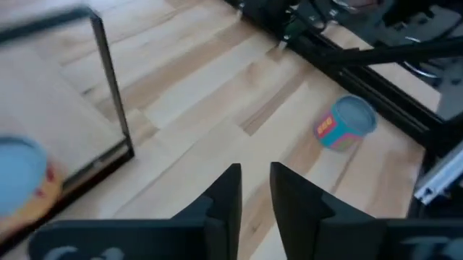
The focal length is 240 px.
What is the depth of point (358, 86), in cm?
41.3
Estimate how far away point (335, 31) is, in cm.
51.9
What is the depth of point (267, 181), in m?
0.295
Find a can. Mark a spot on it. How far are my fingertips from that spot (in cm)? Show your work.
Where the fingertips would meet: at (255, 173), depth: about 11.0 cm
Can: at (346, 123), depth: about 30.2 cm
Forward = object depth - fingertip depth = 30.2 - 11.0 = 19.2 cm
Right of the fingertips: about 13.5 cm
Down from the fingertips: about -3.1 cm
Straight-line distance = sqrt(forward^2 + right^2 + down^2) = sqrt(19.2^2 + 13.5^2 + (-3.1)^2) = 23.7 cm
